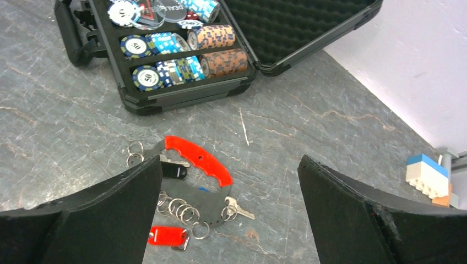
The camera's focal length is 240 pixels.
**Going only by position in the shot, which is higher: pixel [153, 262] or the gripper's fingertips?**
the gripper's fingertips

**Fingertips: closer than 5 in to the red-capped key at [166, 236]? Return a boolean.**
false

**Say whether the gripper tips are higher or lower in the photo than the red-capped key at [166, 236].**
higher

